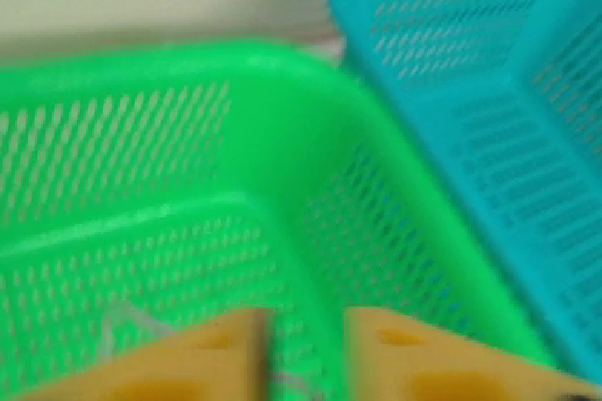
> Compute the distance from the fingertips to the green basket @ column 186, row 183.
Approximately 243 millimeters.
